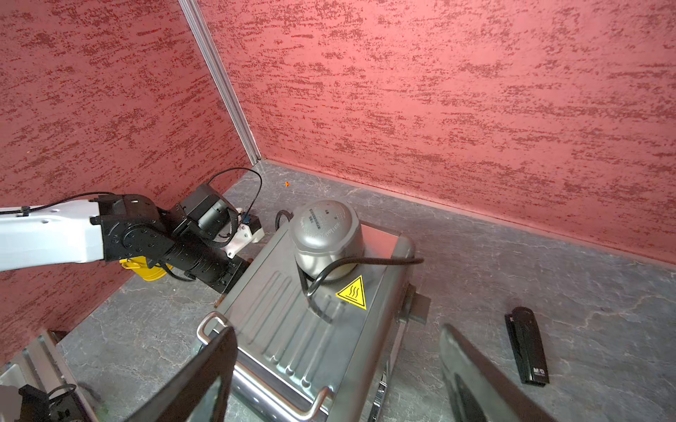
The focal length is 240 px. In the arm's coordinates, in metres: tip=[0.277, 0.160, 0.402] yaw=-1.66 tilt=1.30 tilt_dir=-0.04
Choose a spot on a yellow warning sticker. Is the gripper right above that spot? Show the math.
Yellow warning sticker: at (350, 293)
Spot straight below the gripper: (362, 408)
Gap right in the picture ≈ -0.004 m
Gap up in the picture ≈ 0.082 m
Picture right, in the arm's axes = (cos(yaw), sin(yaw)) = (cos(-1.66), sin(-1.66)) = (-0.089, -0.996)
Picture up, in the arm's axes = (-sin(yaw), cos(yaw)) = (0.996, -0.089)
Move = gap right * picture right + gap up * picture up = -0.004 * (-0.089, -0.996) + 0.082 * (0.996, -0.089) = (0.082, -0.003) m
Target = tip + move = (0.277, 0.160) + (0.082, -0.003) = (0.359, 0.157) m
Distance to move = sqrt(0.082^2 + (-0.003)^2) = 0.082 m
Lined up (within 0.02 m)? 0.082 >= 0.02, so no
